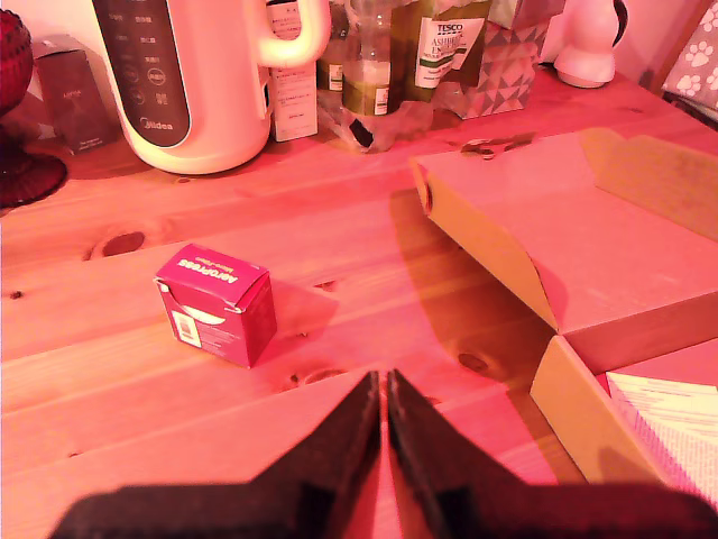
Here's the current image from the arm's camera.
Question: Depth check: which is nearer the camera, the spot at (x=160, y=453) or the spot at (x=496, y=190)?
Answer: The spot at (x=160, y=453).

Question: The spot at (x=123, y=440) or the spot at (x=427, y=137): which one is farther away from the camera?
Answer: The spot at (x=427, y=137).

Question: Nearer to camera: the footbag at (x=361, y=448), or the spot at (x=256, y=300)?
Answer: Not in this picture.

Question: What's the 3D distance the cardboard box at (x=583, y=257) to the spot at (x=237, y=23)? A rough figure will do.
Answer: 358 millimeters.

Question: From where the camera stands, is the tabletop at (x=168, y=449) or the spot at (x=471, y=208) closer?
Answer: The tabletop at (x=168, y=449).

